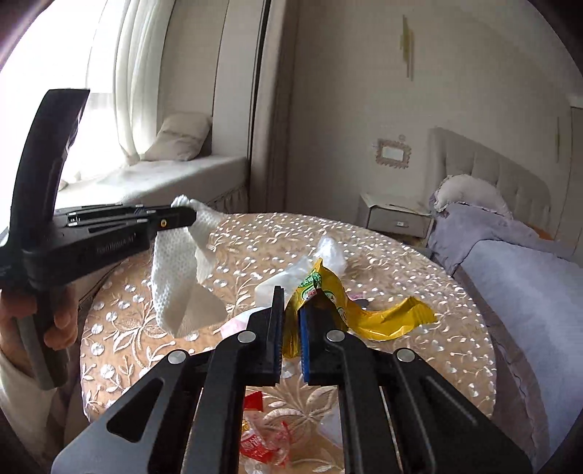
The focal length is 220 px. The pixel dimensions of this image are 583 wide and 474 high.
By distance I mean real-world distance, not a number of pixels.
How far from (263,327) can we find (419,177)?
5.925ft

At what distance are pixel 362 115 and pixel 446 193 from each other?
2.614 feet

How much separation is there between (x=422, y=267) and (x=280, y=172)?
3.453 ft

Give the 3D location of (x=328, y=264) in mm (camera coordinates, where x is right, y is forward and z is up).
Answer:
(69, 408, -44)

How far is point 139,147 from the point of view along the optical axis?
3.658ft

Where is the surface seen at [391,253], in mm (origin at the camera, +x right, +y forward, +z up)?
(260, 540, -35)

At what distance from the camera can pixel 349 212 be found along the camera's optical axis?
1.701 meters

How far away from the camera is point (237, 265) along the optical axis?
1.445 ft

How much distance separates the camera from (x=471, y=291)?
2.604 ft

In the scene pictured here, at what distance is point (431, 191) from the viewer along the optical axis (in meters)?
1.367

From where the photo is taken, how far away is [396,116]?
1.330 meters

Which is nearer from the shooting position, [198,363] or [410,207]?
[198,363]

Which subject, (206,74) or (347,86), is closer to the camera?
(206,74)

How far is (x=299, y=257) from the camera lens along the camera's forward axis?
49.0 cm

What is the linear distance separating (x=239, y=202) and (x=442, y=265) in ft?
3.926

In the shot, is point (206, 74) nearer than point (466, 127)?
Yes

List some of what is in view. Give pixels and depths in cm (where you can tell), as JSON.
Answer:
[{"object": "round table", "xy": [419, 255], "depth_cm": 54.2}, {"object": "white tissue", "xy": [175, 277], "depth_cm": 17.0}, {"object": "yellow wrapper", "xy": [383, 321]}]

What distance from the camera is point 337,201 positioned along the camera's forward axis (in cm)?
168.1
